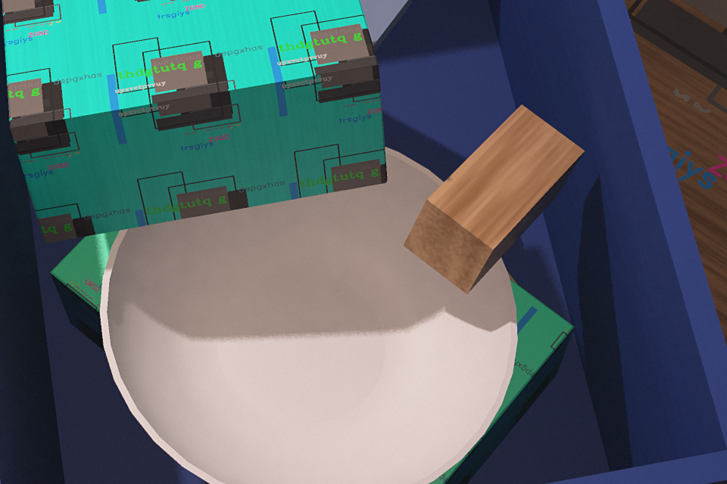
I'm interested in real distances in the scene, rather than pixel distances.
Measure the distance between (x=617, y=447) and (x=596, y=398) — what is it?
0.038m

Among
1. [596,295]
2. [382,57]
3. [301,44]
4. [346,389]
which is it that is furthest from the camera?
[382,57]

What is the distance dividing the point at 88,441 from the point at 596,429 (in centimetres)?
26.5

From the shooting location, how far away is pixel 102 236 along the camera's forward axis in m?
0.845

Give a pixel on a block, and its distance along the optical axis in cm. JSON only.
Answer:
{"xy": [492, 198], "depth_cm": 74.3}

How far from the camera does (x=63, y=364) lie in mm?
894

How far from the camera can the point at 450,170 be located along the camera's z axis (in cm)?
94.3

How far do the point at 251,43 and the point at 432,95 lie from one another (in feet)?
0.866

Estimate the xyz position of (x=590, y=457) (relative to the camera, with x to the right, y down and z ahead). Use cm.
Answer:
(11.8, 11.2, 87.7)

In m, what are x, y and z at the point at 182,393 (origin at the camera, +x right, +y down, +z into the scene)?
(-0.080, 0.068, 0.753)

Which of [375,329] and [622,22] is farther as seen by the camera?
[375,329]

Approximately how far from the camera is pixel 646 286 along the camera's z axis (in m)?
0.736

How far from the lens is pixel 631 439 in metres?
0.812

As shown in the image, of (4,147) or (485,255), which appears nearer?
(485,255)

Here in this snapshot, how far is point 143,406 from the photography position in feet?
2.373

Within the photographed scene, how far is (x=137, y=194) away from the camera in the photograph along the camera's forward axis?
2.385 ft

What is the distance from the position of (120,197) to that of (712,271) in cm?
35.7

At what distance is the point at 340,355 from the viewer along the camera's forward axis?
0.781m
